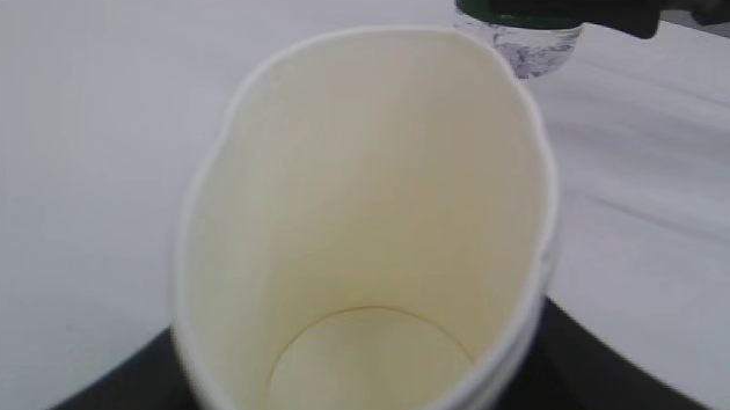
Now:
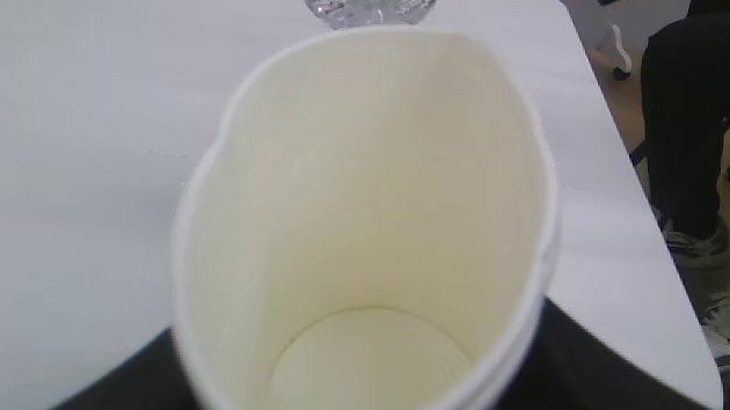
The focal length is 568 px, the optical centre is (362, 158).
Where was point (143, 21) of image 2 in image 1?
[390, 18]
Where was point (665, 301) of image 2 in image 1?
out of view
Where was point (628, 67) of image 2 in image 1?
out of view
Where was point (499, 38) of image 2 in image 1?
[697, 72]
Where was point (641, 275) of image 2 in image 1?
out of view
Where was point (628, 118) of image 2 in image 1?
out of view
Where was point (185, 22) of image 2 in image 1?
[422, 23]
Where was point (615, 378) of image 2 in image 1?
on the gripper
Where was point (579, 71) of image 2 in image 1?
out of view
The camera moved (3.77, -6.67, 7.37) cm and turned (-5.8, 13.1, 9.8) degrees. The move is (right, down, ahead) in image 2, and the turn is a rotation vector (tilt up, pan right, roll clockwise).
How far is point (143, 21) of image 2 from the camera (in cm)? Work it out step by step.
In image 1: (390, 18)
Lens distortion: small
With the camera's turn undone = (390, 18) rotated by (5.8, -13.1, -9.8) degrees = (227, -40)
Disparity in x = 227 - 143 = 84 px
Pixels from centre = 227 - 362 = -135 px
Depth = (focal length * move right - pixels from centre * move ahead) / disparity = (568 * 3.77 - (-135) * 7.37) / 84 = (2141.36 - (-994.95)) / 84 = 3136.31 / 84 = 37.3 cm
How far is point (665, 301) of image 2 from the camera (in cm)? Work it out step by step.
In image 1: out of view, so can't triangulate
Depth by eye ~ 25.5 cm
